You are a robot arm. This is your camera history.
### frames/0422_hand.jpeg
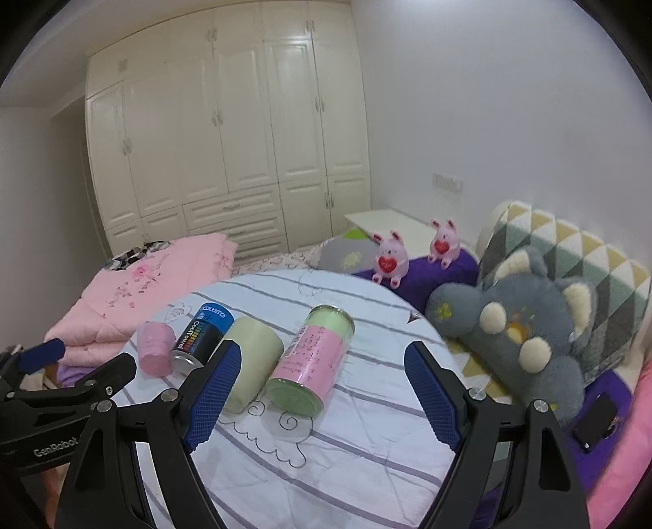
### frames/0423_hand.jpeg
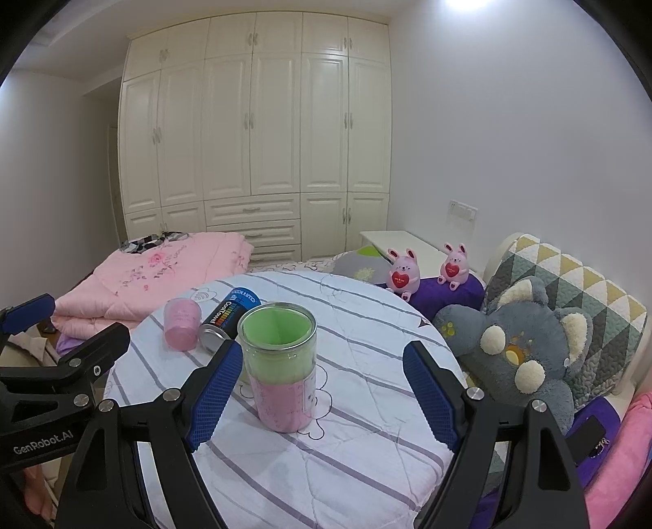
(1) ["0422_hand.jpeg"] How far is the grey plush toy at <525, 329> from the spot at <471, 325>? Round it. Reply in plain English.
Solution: 18 cm or so.
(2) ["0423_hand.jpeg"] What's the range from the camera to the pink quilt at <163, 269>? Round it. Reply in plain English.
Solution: 100 cm.
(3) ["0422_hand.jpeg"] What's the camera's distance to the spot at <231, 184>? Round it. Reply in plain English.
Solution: Somewhere near 174 cm.
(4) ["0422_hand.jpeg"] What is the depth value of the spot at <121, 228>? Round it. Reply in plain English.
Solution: Approximately 157 cm.
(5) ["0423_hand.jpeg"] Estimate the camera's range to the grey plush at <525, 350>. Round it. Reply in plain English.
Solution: 50 cm.
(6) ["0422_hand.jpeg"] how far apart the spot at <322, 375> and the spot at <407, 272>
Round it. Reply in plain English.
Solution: Around 58 cm.
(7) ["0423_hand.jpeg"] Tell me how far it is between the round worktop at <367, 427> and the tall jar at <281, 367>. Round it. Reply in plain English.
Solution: I'd say 13 cm.
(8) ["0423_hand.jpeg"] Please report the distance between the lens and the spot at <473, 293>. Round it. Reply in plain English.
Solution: It's roughly 82 cm from the lens.
